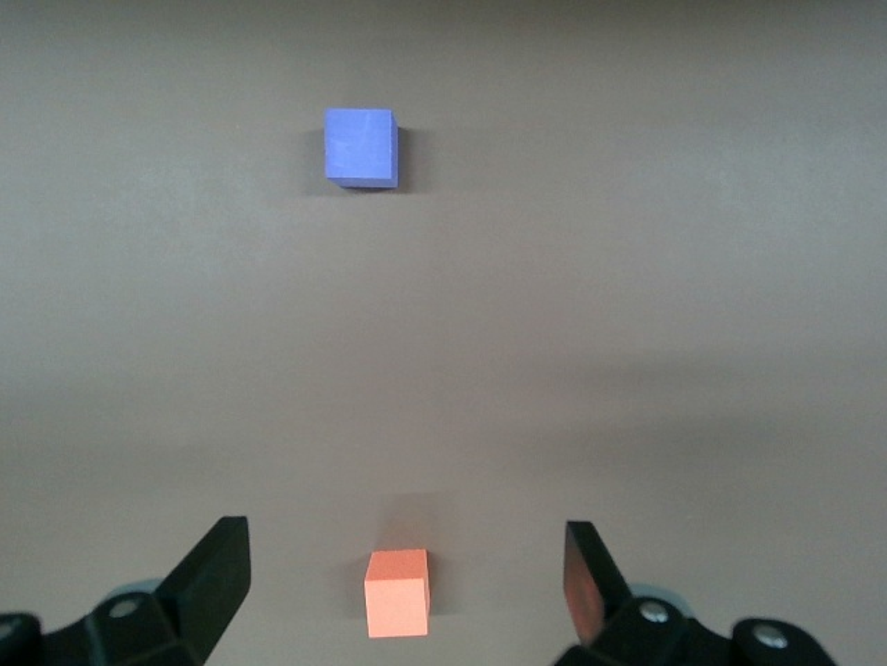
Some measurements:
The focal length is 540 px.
<question>If this image were a map with north pointing up, which of the purple block at (362, 147) or the orange block at (398, 593) would lie further north?</question>
<answer>The purple block.</answer>
<question>Which of the orange block at (398, 593) or the purple block at (362, 147) leaves more empty space between itself and the top of the image?</question>
<answer>The orange block.</answer>
